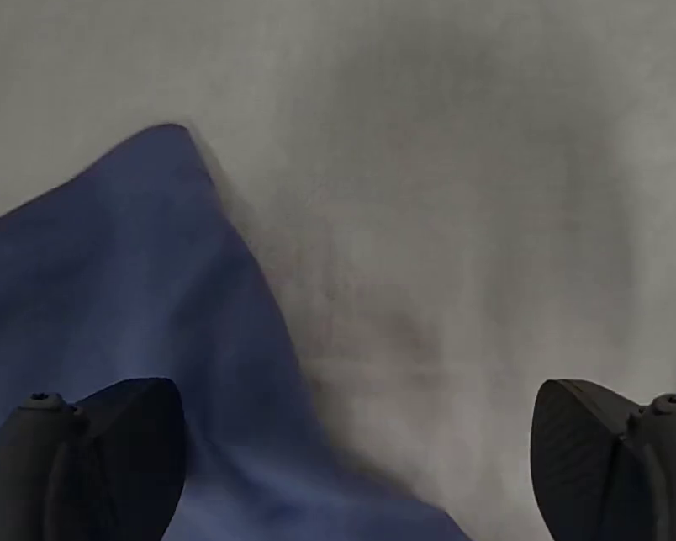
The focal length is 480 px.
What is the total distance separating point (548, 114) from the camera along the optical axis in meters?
0.139

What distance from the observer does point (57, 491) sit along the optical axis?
6.5 cm

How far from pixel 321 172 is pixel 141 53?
3.27 inches

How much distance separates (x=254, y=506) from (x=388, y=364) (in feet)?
0.177

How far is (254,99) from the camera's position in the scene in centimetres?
14.6

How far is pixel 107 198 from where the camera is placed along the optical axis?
0.460 ft

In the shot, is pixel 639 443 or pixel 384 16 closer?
pixel 639 443

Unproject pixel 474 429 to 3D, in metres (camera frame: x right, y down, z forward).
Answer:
(0.037, 0.046, 0.128)

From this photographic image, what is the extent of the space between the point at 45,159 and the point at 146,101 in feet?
0.143

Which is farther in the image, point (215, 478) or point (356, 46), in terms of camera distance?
point (356, 46)

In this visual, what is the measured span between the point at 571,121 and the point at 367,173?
70 mm

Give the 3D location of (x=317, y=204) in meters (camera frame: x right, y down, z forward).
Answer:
(-0.006, -0.019, 0.140)

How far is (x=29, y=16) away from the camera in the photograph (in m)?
0.159

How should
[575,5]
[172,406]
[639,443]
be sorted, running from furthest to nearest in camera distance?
[575,5] > [172,406] > [639,443]

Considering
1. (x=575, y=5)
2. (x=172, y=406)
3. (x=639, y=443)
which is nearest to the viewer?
(x=639, y=443)

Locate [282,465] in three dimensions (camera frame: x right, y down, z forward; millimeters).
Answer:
(-15, 52, 121)

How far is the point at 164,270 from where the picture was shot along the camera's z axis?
0.135m

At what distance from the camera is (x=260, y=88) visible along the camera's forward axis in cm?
14.6

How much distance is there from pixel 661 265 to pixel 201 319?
13.9 centimetres

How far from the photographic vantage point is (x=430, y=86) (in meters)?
0.143

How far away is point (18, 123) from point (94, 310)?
0.269 feet

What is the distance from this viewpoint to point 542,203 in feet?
0.442

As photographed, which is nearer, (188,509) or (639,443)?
(639,443)
